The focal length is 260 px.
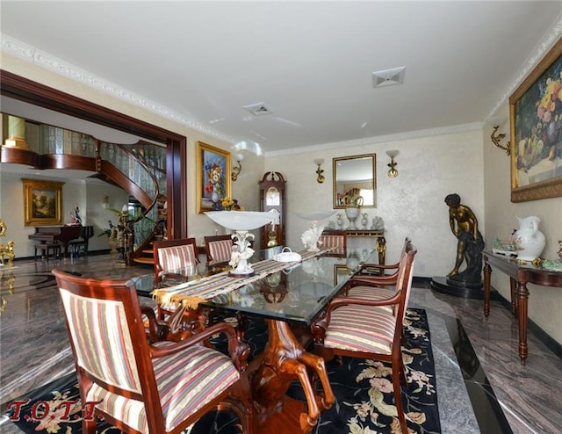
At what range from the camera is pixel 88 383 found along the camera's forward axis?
1030 mm

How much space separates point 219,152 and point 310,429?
410cm

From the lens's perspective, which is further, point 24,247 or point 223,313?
point 24,247

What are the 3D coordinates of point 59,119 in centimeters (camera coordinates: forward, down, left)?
(380, -142, 324)

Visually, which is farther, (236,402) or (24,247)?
(24,247)

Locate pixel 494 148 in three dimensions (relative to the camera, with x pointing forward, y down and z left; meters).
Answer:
(3.65, -0.97, -3.00)

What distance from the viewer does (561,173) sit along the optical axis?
203cm

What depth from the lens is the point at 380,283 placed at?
1949 millimetres

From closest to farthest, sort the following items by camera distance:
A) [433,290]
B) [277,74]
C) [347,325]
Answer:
[347,325] → [277,74] → [433,290]

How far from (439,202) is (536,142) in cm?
207

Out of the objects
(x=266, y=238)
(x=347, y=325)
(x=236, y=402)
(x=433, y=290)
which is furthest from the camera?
(x=266, y=238)

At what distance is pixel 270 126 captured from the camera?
417cm

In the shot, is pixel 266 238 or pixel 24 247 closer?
pixel 266 238

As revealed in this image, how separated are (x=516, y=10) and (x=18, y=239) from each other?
11.3 metres

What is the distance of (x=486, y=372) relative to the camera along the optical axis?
187cm

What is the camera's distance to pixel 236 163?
4.95 meters

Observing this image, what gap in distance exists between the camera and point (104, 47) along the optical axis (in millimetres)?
2252

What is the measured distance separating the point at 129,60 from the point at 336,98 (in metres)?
2.26

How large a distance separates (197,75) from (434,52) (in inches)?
89.3

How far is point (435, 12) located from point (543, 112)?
4.55 ft

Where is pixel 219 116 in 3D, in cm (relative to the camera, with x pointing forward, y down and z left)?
(379, -146, 89)

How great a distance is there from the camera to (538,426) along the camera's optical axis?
4.55ft

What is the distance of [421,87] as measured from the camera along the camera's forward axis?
297 cm
